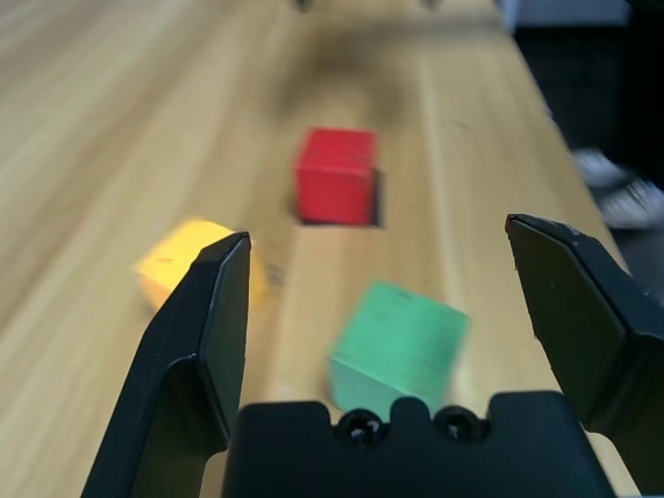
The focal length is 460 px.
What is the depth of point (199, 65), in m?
0.45
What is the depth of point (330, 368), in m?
0.17
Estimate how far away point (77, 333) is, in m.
0.23
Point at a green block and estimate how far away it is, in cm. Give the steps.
Location: (397, 349)
Edges: (339, 337), (449, 375)
Apparent span = √((449 − 339)² + (375 − 337)²) = 116 px
True span ≈ 4.1 cm
Depth = focal length × true span ÷ apparent span = 460 × 4.1 ÷ 116 = 16.3 cm
